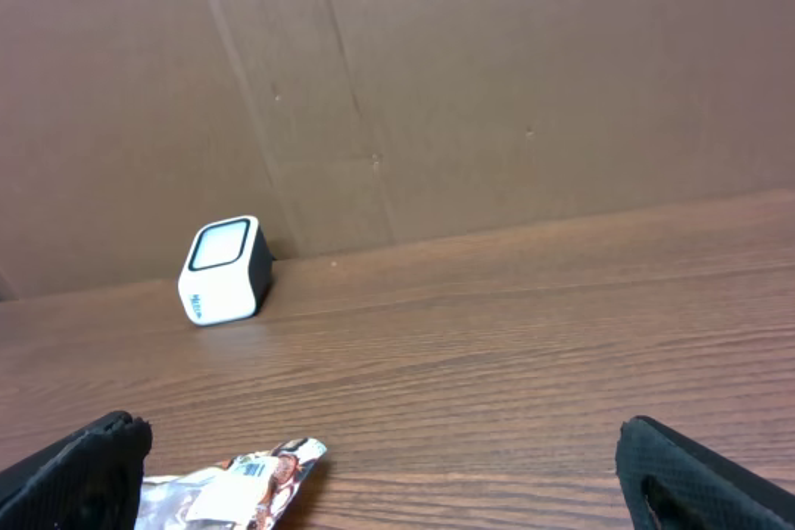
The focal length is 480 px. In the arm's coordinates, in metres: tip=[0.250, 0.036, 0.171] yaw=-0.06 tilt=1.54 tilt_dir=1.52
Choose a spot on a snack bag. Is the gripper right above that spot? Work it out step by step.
Snack bag: at (234, 495)
Spot straight below the gripper: below the picture
Gap right in the picture: about -0.135 m
Gap up in the picture: about 0.125 m
Picture right, in the arm's axes = (cos(yaw), sin(yaw)) = (cos(-0.06), sin(-0.06)) = (0.998, -0.060)
Picture up, in the arm's axes = (-sin(yaw), cos(yaw)) = (0.060, 0.998)
Move = gap right * picture right + gap up * picture up = -0.135 * (0.998, -0.060) + 0.125 * (0.060, 0.998) = (-0.127, 0.133) m
Target = tip + move = (0.250, 0.036) + (-0.127, 0.133) = (0.123, 0.169) m
Length of the move = sqrt((-0.127)^2 + 0.133^2) = 0.184 m
Lined up (within 0.02 m)? 0.184 >= 0.02, so no
